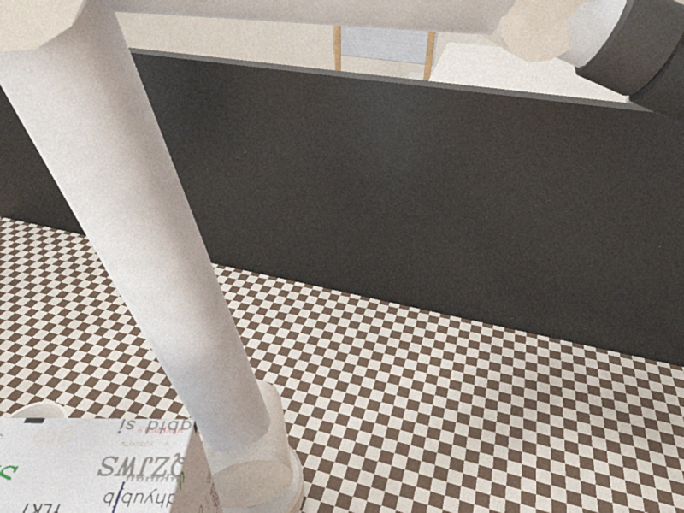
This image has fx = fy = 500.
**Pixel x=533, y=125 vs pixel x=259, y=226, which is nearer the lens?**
pixel x=533, y=125

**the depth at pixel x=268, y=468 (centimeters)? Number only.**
44.3

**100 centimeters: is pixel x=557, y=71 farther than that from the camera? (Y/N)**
Y

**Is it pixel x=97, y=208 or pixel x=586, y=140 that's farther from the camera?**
pixel x=586, y=140

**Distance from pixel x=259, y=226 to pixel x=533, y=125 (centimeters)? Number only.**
42.4

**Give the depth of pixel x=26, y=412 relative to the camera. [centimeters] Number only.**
52.6

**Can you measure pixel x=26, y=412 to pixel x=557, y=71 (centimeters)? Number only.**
179.9

